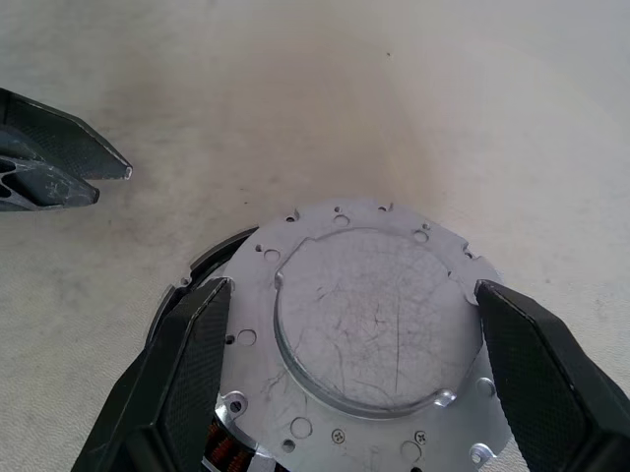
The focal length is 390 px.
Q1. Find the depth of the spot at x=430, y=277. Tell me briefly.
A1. Around 10.4cm.

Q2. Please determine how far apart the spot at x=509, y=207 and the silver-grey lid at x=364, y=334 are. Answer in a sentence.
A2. They're about 14.2cm apart.

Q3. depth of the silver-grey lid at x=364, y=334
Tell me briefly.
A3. Roughly 9.5cm from the viewpoint.

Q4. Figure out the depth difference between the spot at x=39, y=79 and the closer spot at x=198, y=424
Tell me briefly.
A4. 16.2cm.

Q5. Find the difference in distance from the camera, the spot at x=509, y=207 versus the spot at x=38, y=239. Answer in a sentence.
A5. The spot at x=509, y=207 sits 3.2cm further back.

